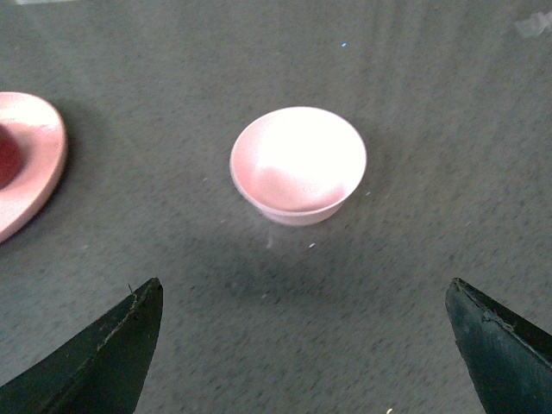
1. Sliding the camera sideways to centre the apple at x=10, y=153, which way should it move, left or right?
left
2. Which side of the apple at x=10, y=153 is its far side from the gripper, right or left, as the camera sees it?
left
